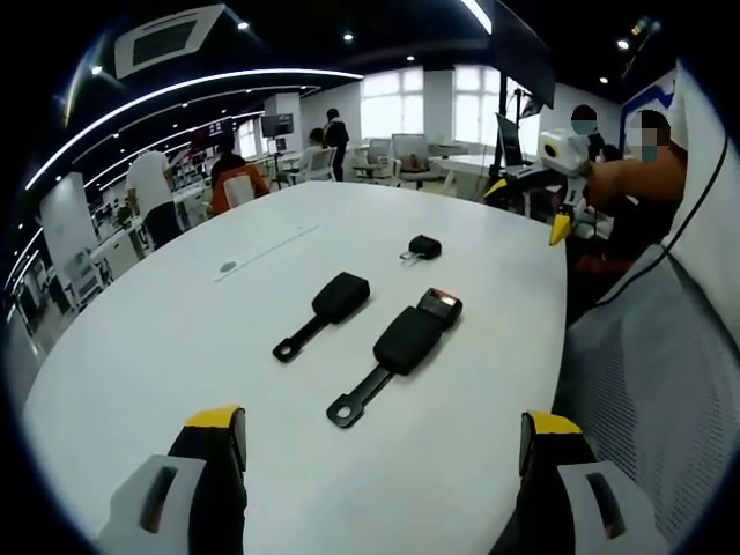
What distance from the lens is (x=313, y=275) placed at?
402mm

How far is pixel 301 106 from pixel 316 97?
0.611m

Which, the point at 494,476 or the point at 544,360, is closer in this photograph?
the point at 494,476

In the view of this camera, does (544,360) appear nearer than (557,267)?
Yes

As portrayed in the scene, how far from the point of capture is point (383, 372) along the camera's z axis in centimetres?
24.9

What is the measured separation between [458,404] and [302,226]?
0.543 m

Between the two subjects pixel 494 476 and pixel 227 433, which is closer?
pixel 227 433

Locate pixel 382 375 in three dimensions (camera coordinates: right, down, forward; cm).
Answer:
(0.1, 8.5, 24.8)

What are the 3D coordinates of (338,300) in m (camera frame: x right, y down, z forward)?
(-0.056, 0.008, 0.316)

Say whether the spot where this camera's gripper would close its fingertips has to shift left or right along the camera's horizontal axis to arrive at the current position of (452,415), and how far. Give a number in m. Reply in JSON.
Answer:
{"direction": "right", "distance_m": 0.065}

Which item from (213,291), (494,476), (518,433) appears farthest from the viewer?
(213,291)

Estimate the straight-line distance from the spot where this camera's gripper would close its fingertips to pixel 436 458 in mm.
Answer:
114

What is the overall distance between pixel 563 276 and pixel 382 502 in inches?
18.90

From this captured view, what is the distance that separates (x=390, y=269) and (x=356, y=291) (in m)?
0.101

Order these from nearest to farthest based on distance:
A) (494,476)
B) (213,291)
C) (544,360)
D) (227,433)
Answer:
(227,433), (494,476), (544,360), (213,291)

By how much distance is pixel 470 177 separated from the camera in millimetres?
2131

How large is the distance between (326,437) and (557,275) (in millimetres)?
475

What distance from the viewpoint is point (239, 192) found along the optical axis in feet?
5.541

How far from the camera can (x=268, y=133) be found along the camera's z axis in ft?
8.727

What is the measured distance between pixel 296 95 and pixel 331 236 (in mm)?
6685

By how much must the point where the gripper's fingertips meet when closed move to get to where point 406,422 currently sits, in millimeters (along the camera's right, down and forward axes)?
(20, 62, 91)

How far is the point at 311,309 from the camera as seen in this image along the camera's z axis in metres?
0.337

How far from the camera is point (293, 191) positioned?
3.010 feet

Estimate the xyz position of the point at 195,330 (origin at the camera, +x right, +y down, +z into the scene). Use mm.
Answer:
(-289, 56, 299)

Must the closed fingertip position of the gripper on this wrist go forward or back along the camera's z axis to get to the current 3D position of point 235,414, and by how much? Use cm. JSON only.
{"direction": "back", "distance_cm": 3.4}

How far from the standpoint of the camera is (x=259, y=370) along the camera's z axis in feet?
0.826

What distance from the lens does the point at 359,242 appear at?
49.5 centimetres
